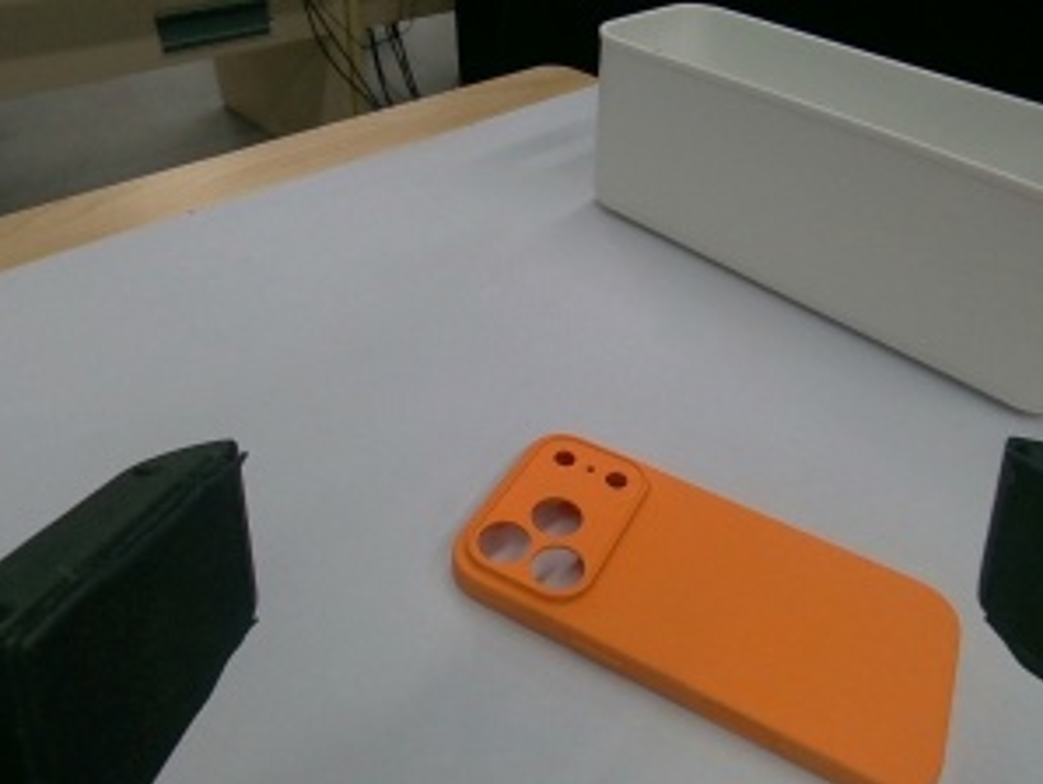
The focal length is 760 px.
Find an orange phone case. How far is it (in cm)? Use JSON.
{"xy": [768, 628], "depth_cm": 22.7}
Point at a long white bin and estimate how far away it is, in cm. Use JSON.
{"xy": [985, 225], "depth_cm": 29.4}
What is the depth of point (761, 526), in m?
0.257
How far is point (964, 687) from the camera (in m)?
0.229
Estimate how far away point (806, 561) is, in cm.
24.7
